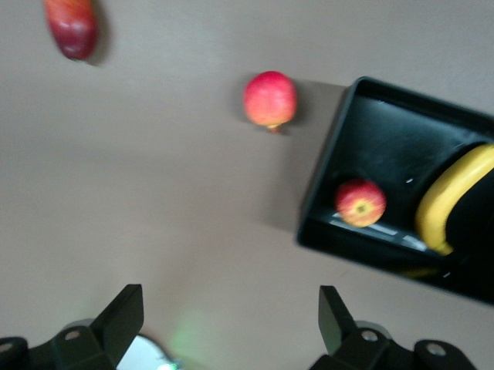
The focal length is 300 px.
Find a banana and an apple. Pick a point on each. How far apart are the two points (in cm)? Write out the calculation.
Banana: pixel (455, 197), depth: about 44.3 cm
Apple: pixel (360, 203), depth: about 43.7 cm
Difference in the image plane: about 14.7 cm
Depth difference = 44.3 - 43.7 = 0.6 cm
Total distance = sqrt(difference in the image plane^2 + depth difference^2) = sqrt(14.7^2 + 0.6^2) = 14.7 cm
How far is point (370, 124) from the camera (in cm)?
46.3
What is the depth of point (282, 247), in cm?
54.6
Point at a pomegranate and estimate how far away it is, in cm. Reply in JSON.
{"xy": [271, 99], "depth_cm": 40.1}
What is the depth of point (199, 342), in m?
0.64
